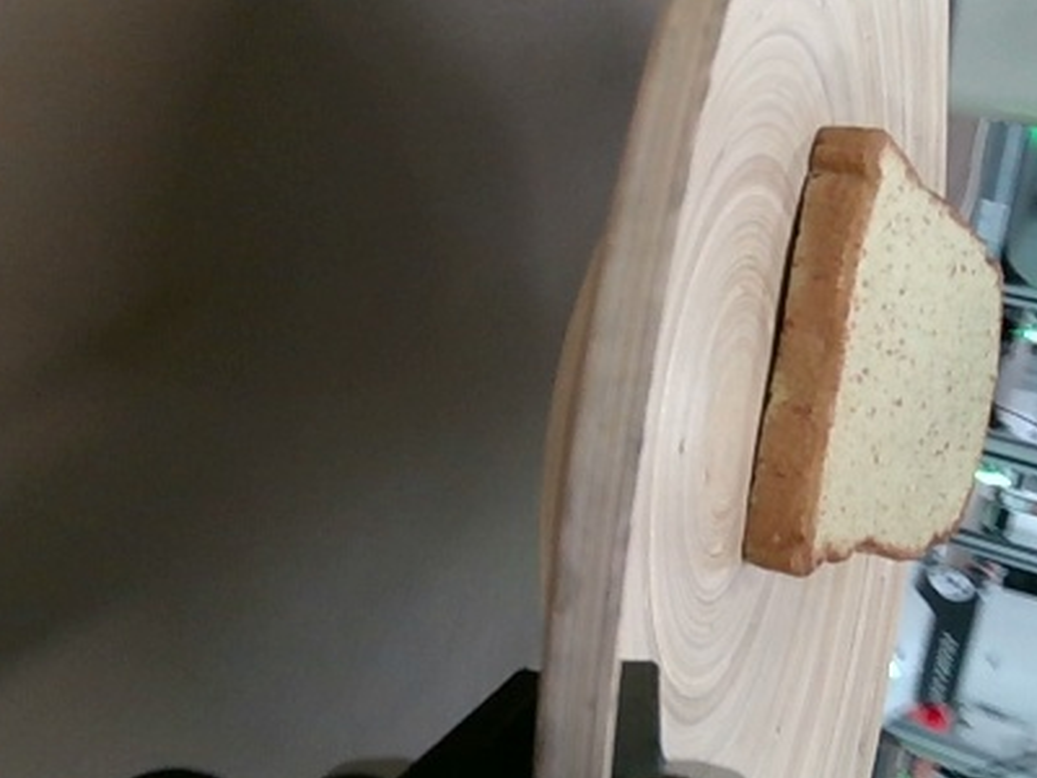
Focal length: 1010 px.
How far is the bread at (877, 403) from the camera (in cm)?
23.7
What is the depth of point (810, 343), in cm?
21.7
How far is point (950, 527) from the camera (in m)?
0.284
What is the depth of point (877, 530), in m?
0.245
